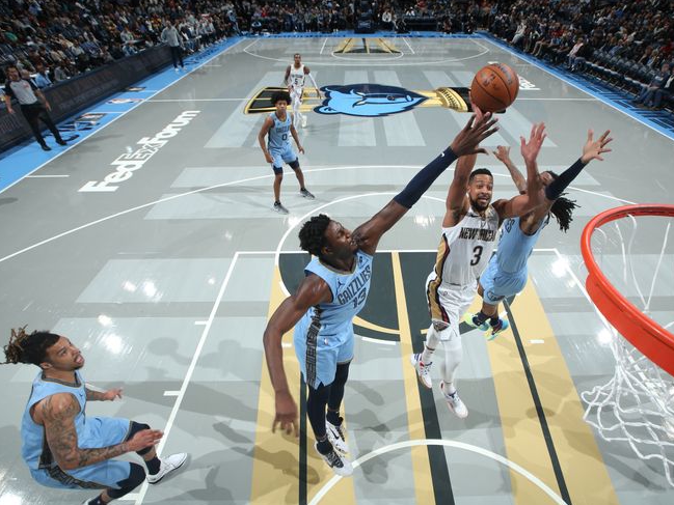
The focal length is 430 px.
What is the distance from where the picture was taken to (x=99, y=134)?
10.9 m

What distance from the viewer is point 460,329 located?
485cm

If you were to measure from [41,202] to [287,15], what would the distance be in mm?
23809

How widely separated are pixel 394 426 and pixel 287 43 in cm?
2384

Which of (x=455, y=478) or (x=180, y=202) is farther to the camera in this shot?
(x=180, y=202)

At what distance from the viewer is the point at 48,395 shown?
8.52 feet

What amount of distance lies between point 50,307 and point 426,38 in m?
25.0

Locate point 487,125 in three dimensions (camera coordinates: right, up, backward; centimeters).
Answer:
(89, 75, -251)

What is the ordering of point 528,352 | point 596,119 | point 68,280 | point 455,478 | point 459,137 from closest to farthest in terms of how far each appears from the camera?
1. point 459,137
2. point 455,478
3. point 528,352
4. point 68,280
5. point 596,119

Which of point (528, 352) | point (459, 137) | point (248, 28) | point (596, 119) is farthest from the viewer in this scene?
point (248, 28)

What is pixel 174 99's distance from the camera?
1376 centimetres

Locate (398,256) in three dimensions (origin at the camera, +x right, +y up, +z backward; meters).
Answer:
(0.88, -0.06, -6.07)

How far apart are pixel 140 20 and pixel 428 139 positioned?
18241mm

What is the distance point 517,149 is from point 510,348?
645cm

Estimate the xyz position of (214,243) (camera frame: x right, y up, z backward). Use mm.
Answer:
(-1826, 139, -6592)

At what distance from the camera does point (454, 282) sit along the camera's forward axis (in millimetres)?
3698

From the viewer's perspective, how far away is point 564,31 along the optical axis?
19655 mm

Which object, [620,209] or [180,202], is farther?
[180,202]

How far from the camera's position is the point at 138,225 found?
23.3ft

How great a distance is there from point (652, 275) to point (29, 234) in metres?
9.09

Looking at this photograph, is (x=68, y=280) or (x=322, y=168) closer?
(x=68, y=280)

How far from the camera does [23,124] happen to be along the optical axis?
10781 millimetres

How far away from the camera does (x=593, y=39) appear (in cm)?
1751
